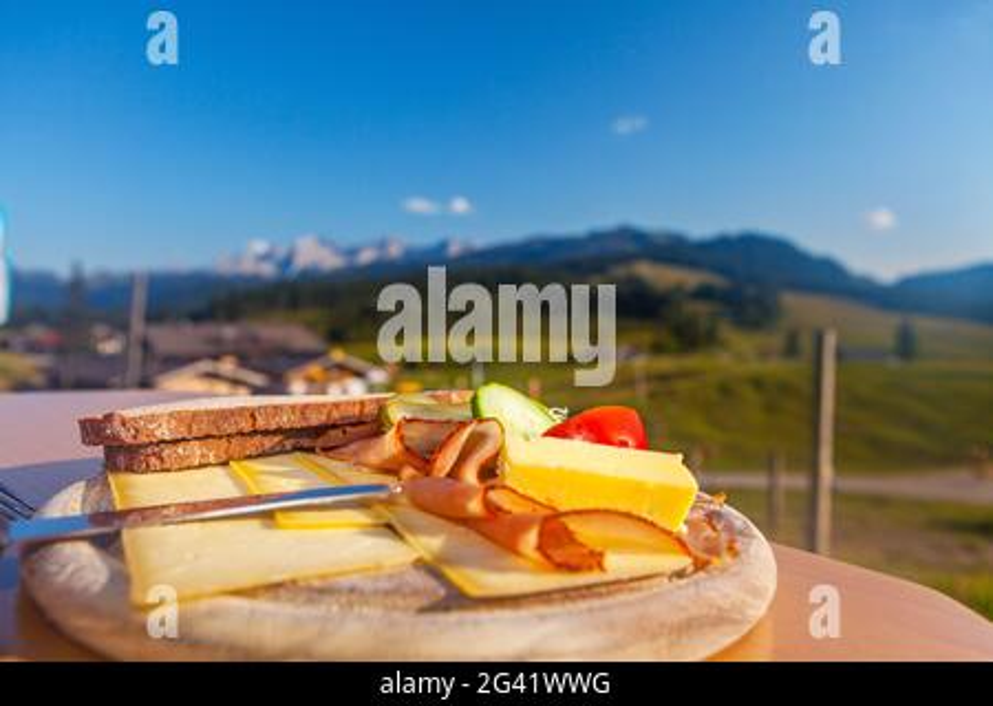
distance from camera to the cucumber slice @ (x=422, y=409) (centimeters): 54.5
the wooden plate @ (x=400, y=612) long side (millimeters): 210
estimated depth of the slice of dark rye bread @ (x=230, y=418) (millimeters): 510
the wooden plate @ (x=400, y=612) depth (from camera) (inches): 14.2
